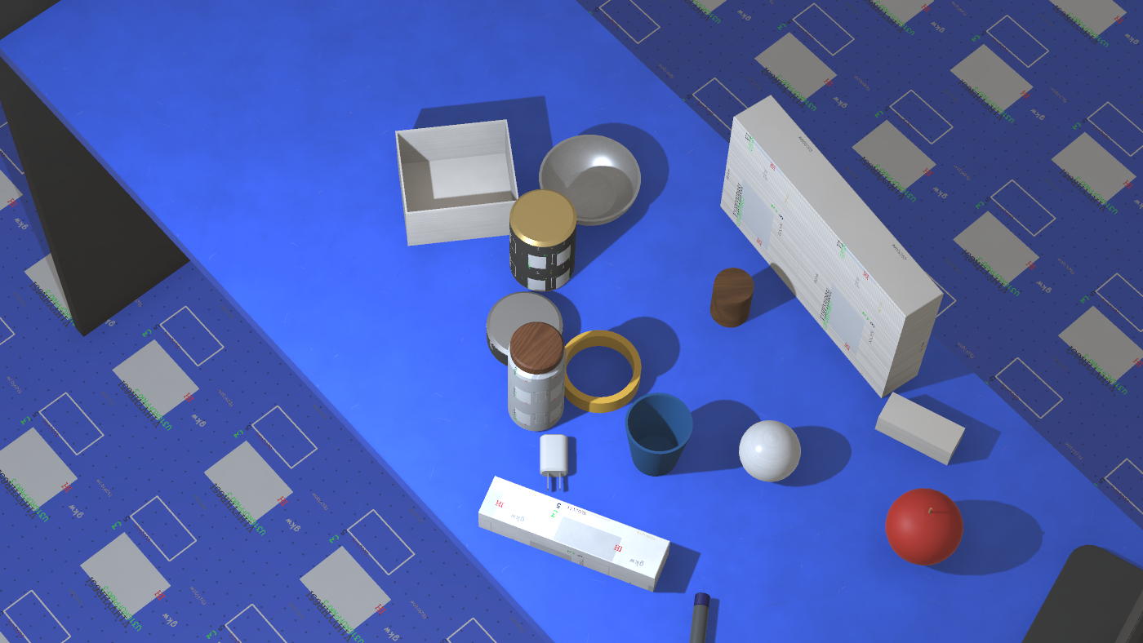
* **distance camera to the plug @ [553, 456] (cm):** 267
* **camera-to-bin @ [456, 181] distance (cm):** 285
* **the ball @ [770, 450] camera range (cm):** 263
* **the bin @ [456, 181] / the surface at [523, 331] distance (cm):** 32
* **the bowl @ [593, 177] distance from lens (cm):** 286
